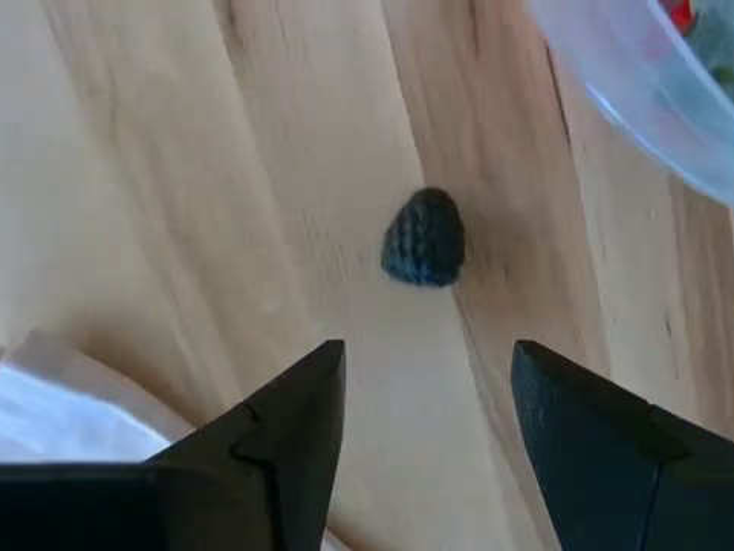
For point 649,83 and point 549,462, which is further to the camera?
point 649,83

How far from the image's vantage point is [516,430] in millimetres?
161

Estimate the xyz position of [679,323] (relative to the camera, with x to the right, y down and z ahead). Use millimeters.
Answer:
(101, 16, 154)

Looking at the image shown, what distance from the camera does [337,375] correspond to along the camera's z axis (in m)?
0.092

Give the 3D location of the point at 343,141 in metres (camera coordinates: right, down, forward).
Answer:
(-0.007, -0.039, 0.147)

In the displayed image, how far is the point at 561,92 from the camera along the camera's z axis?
143 mm

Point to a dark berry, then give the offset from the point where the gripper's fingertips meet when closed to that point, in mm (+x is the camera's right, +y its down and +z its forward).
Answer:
(424, 238), offset (-1, -31, 25)

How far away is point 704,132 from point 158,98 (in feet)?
0.505

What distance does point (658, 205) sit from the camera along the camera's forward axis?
14.8 cm

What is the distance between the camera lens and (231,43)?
143 mm

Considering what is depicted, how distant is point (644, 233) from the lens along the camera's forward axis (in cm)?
14.9

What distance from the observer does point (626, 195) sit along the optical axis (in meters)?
0.148

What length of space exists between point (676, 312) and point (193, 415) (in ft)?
0.522

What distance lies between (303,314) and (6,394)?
9.3 centimetres

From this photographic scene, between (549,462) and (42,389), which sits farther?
(42,389)

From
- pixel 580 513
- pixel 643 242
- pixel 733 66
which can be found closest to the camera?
pixel 580 513

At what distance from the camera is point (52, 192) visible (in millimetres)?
151
